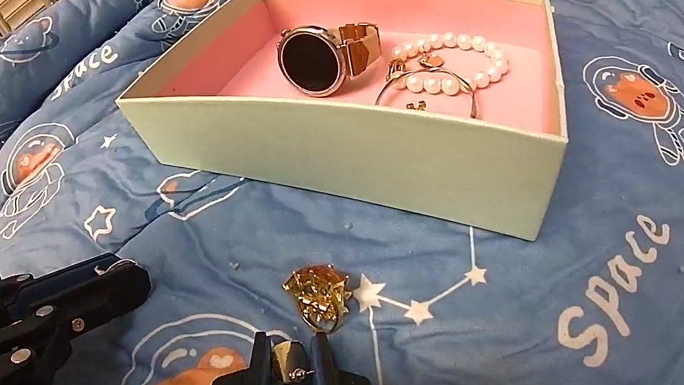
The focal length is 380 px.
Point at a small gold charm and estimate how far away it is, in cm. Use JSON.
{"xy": [318, 290], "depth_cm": 13.2}
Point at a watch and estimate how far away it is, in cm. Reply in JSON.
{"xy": [318, 59], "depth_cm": 18.6}
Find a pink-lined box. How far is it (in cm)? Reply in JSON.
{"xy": [214, 105], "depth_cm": 14.4}
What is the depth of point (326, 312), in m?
0.128
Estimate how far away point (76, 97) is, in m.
0.266
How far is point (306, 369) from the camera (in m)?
0.118
